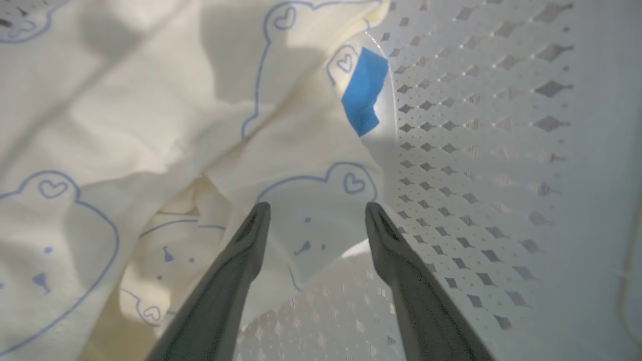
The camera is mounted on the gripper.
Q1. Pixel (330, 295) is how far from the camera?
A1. I'd say 154 mm.

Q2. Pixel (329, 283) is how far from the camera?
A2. I'd say 161 mm.

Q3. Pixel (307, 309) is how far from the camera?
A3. I'd say 154 mm.

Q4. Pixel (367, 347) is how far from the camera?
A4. I'd say 123 mm.

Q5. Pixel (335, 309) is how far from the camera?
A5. I'd say 147 mm.

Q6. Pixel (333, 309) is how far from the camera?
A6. I'd say 147 mm.

